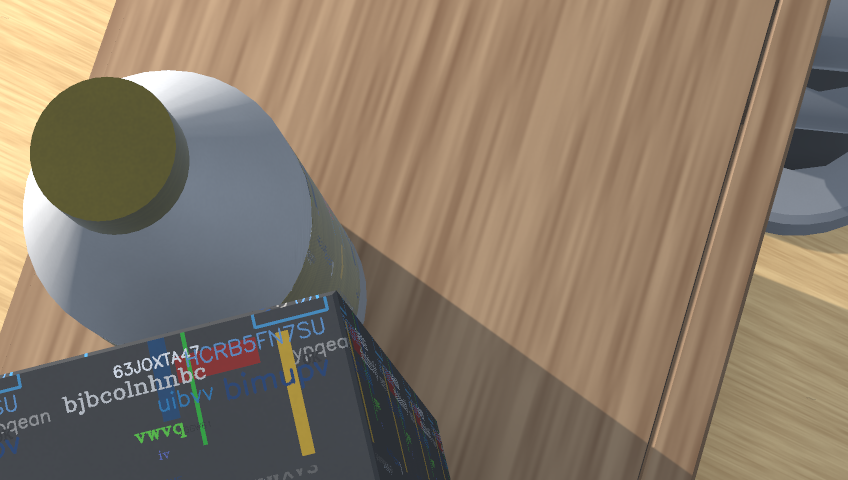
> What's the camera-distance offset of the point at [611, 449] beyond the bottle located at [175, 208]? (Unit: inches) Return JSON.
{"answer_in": 5.2}
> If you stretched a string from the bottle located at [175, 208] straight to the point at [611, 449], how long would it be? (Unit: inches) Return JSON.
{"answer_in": 7.1}
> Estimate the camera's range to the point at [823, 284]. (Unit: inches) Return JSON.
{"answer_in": 41.1}
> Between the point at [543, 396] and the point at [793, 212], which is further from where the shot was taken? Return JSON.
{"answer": "point at [793, 212]"}
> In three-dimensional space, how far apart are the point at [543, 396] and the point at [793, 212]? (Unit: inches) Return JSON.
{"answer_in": 19.1}
